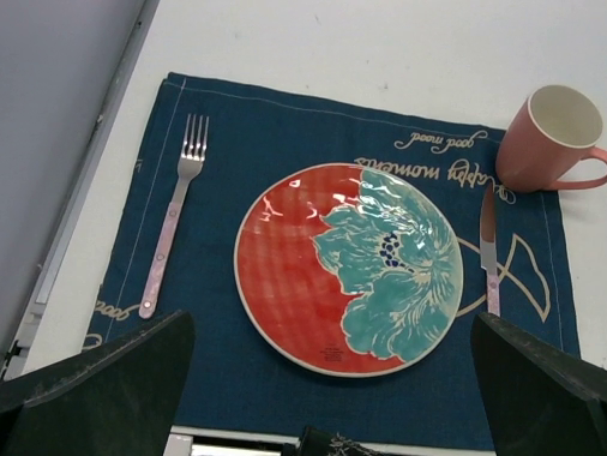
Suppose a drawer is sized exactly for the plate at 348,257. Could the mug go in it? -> yes
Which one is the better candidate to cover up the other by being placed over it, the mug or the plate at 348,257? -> the plate
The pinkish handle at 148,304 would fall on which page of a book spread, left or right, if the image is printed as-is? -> left
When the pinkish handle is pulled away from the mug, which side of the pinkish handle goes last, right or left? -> right
